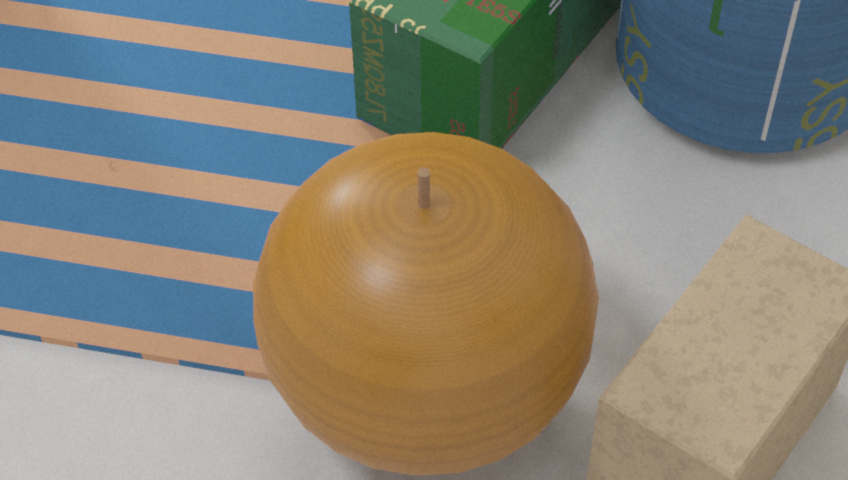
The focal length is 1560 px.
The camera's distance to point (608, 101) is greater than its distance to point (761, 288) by 9.3cm.
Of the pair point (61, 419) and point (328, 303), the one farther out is point (61, 419).
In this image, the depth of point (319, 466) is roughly 36.4cm.
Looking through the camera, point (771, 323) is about 33.4cm away.
